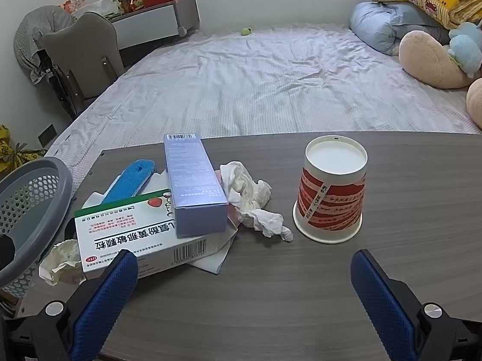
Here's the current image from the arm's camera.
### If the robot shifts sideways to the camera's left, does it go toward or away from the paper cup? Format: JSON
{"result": "away from"}

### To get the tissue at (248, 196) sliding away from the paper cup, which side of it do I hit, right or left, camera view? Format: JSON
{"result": "right"}

